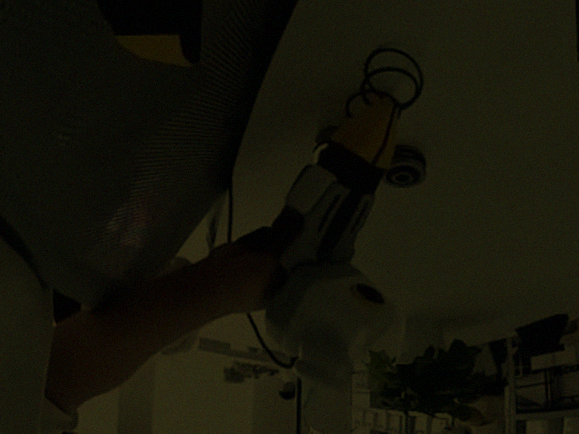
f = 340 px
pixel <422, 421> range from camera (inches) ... 118.7
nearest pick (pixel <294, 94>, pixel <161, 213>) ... pixel <294, 94>
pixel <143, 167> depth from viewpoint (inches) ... 9.5
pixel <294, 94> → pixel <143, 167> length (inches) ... 5.1
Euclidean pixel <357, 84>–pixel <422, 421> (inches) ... 151.3
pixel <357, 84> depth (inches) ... 9.3
